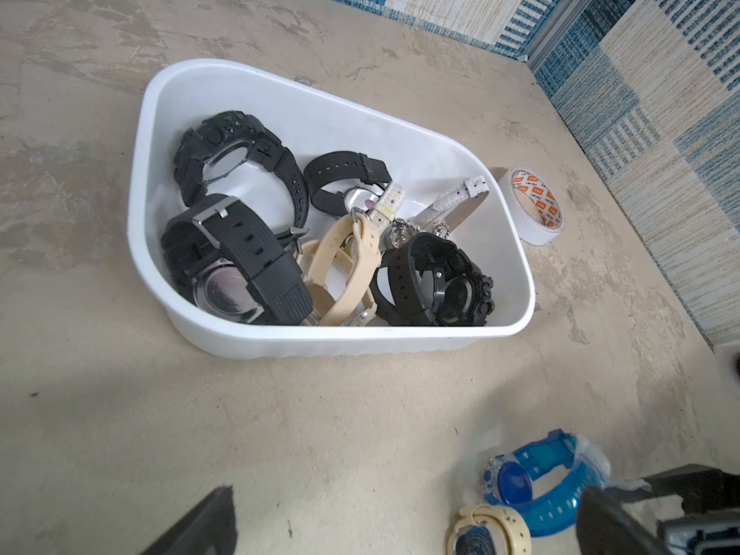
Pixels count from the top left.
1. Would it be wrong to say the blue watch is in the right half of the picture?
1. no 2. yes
1. no
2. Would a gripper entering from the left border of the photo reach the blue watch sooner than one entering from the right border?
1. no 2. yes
1. no
